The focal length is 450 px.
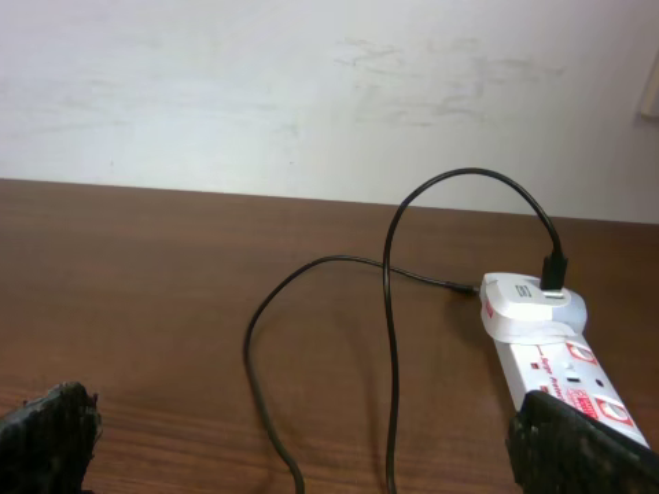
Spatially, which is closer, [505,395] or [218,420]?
[218,420]

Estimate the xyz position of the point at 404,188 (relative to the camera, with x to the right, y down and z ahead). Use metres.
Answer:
(0.101, -0.079, 0.612)

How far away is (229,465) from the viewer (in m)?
0.269

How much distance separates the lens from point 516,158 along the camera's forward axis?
0.579 meters

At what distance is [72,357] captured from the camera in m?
0.339

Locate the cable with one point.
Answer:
(387, 302)

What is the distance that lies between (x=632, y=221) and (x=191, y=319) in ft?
1.891

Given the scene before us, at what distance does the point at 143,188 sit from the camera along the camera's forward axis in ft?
2.100

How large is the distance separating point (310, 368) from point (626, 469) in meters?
0.292

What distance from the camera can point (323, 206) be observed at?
608 millimetres

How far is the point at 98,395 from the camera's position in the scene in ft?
1.011

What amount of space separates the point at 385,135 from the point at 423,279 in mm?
214

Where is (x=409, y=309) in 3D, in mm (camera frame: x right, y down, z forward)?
(74, 58, 418)

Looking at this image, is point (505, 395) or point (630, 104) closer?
point (505, 395)

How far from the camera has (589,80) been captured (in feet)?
1.734

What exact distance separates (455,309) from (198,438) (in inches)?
9.96

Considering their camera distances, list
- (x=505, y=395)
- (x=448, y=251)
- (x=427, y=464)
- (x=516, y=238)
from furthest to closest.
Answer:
(x=516, y=238)
(x=448, y=251)
(x=505, y=395)
(x=427, y=464)

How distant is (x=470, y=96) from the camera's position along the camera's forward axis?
547 mm
